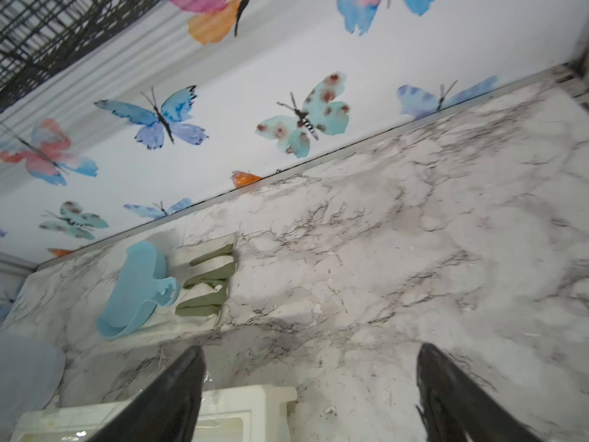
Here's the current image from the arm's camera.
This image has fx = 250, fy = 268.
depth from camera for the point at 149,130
About 38.6 cm.
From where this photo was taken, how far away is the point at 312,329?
Roughly 29.1 cm.
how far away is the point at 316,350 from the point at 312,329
That's roughly 2.2 cm.
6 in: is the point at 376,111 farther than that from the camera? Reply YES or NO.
YES
